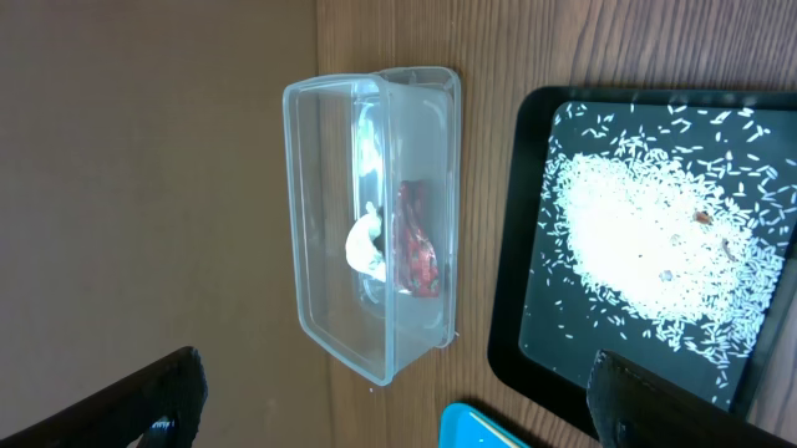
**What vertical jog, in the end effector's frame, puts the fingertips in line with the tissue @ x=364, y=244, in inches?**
For the arm to point straight at the tissue @ x=364, y=244, its up/down shift in the tool frame is 6.9 inches down.

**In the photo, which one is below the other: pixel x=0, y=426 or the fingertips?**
Pixel x=0, y=426 appears below the fingertips in the photo.

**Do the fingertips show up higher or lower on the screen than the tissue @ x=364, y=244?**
In the image, the fingertips appear lower than the tissue @ x=364, y=244.

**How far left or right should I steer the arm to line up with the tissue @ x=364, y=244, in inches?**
1.7 inches to the left, more or less.

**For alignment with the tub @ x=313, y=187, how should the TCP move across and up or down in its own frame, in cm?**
The sideways and vertical offset from the gripper's axis to the tub @ x=313, y=187 is 10.8 centimetres to the left and 10.3 centimetres down.

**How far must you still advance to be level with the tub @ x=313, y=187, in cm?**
Still 41.7 centimetres.

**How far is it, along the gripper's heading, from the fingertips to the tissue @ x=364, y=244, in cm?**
Approximately 39.6 centimetres.

